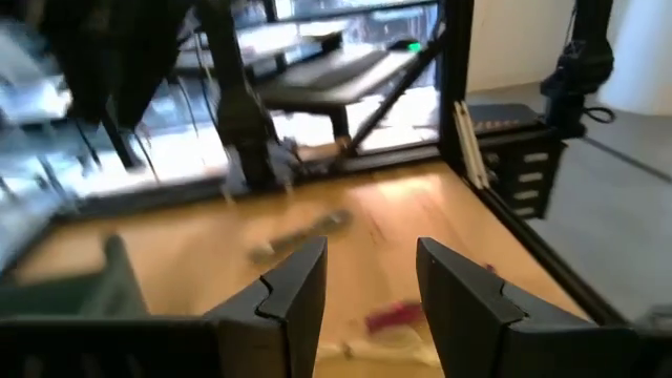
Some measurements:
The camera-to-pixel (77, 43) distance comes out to 240 millimetres.
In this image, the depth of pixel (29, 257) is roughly 533 millimetres.
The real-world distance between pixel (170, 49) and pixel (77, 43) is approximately 72 millimetres.
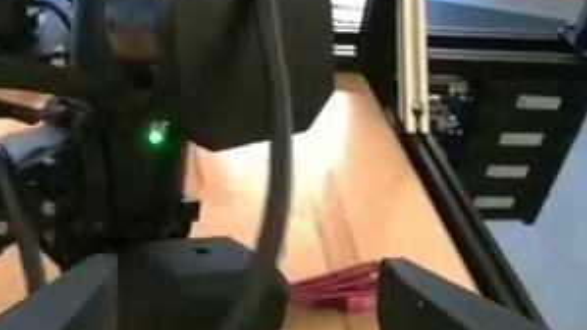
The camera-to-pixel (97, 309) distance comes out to 86 millimetres.
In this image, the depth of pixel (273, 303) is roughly 234 millimetres.
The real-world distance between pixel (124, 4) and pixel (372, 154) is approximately 359 millimetres.
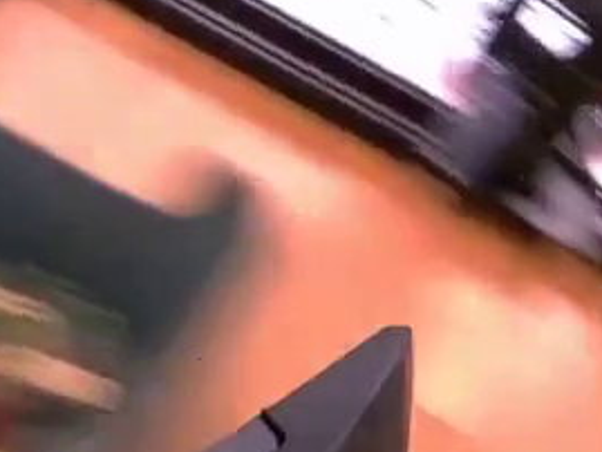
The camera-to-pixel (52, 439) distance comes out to 317 millimetres.
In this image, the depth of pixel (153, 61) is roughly 521 millimetres.
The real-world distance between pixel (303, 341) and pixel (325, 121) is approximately 197 millimetres.
